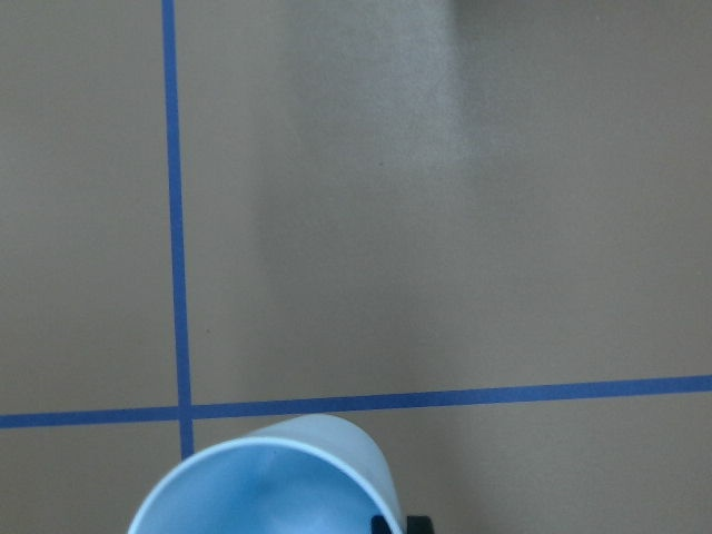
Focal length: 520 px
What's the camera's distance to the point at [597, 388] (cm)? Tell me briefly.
Estimated at 33.4 centimeters.
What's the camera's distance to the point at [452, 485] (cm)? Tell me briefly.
Estimated at 34.3 centimeters.
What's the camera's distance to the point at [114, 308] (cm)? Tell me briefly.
Estimated at 38.6 centimeters.
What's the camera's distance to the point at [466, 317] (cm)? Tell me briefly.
Estimated at 34.9 centimeters.
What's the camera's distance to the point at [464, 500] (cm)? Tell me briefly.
Estimated at 34.2 centimeters.
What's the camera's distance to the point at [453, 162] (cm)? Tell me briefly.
Estimated at 35.7 centimeters.
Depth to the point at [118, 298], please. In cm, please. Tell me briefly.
38.6 centimeters, roughly.
